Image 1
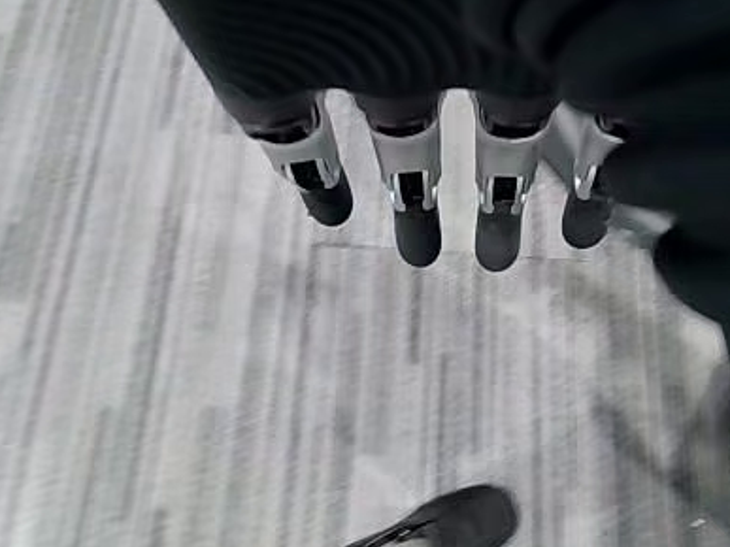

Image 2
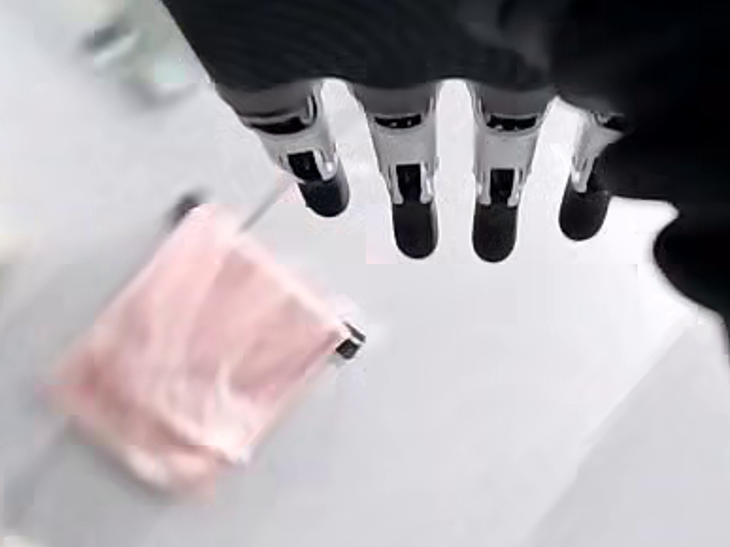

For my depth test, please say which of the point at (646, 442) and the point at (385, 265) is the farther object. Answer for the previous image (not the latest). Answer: point at (385, 265)
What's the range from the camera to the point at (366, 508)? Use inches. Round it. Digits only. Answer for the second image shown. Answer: 38
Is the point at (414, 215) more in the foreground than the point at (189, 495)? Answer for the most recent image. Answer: Yes
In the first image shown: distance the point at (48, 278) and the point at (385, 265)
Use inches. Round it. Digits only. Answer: 13
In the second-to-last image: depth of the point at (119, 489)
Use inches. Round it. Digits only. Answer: 24
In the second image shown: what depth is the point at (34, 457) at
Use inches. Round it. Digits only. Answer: 33
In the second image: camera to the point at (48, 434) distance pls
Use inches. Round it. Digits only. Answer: 33
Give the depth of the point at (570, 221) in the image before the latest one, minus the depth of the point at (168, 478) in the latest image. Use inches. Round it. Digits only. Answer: -27
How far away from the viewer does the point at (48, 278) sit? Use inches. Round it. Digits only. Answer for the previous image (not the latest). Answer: 26
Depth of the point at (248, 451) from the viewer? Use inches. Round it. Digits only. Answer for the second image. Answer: 34
